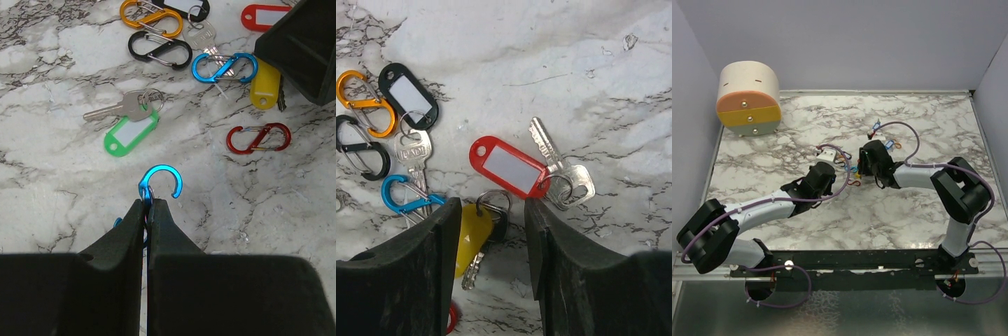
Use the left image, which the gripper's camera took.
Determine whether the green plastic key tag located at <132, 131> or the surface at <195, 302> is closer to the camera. The surface at <195, 302> is nearer the lens.
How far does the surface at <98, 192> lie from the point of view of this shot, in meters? 0.208 meters from the camera.
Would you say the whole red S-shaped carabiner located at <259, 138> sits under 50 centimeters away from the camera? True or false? true
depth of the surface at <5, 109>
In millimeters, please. About 208 millimeters from the camera.
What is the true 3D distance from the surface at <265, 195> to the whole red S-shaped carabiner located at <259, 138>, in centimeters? About 4.5 centimeters apart.
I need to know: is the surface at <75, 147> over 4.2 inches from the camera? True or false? true
